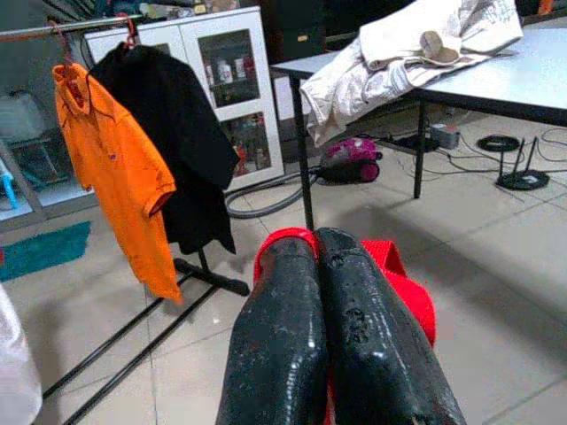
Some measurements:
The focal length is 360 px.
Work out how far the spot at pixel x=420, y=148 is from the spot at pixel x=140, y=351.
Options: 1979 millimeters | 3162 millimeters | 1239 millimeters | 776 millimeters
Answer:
1239 millimeters
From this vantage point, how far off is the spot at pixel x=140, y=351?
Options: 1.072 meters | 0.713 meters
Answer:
1.072 meters
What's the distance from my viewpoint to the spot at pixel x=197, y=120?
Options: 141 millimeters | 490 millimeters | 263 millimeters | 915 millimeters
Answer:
915 millimeters
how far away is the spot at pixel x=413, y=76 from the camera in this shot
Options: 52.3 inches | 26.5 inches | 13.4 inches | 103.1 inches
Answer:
26.5 inches
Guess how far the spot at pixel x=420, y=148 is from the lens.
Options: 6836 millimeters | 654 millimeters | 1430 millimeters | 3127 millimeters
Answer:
1430 millimeters
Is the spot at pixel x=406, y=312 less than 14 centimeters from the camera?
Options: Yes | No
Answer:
Yes
